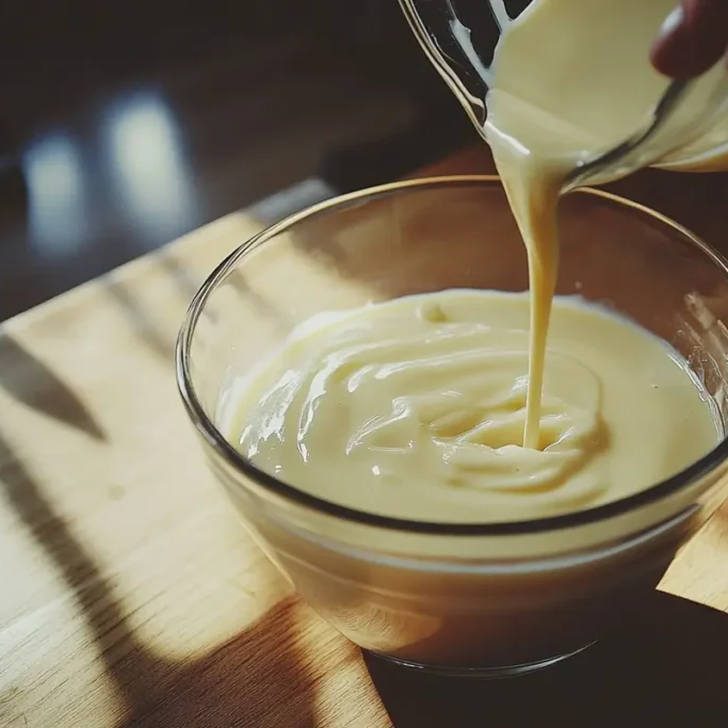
Based on the photo, the length of the bowl base is estimated at 79 millimetres.
The physical length of the pale yellow pudding at [467, 408] comes to roughly 180 millimetres.
